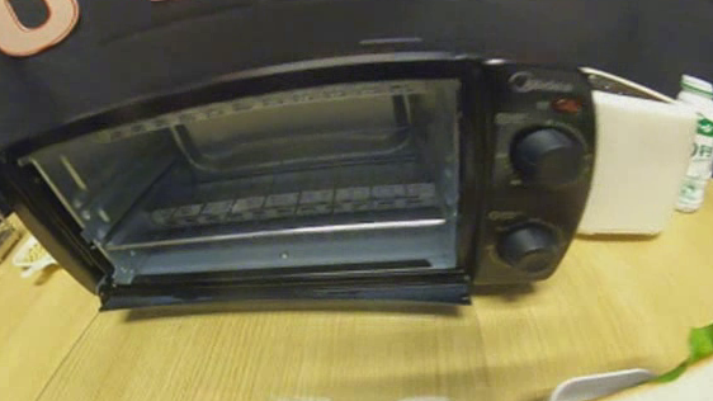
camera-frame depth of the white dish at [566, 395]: 177 millimetres.
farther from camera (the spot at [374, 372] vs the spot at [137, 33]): The spot at [137, 33].
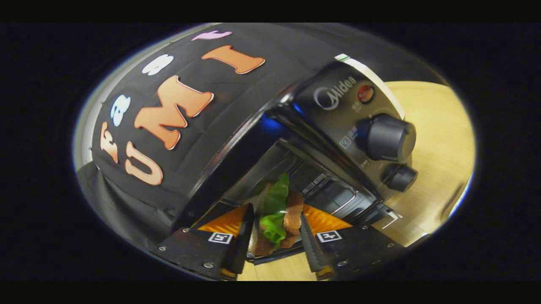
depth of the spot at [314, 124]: 81 millimetres.
